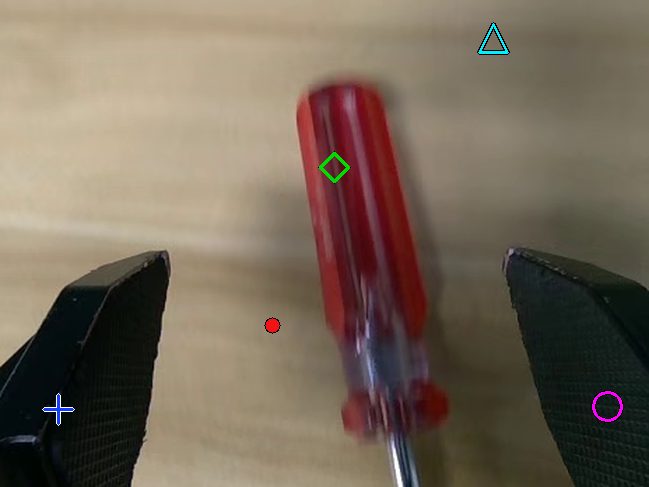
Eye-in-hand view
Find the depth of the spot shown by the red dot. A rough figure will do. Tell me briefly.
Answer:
Roughly 14 cm from the viewpoint.
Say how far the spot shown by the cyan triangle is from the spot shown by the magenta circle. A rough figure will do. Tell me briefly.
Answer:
approx 12 cm
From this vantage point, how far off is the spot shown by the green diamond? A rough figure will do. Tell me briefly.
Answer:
About 13 cm from the camera.
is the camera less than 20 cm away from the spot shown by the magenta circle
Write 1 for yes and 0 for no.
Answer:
1
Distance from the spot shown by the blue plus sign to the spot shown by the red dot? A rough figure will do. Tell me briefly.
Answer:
~8 cm
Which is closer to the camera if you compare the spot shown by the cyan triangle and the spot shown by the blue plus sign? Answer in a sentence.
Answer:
The closer one is the spot shown by the blue plus sign.
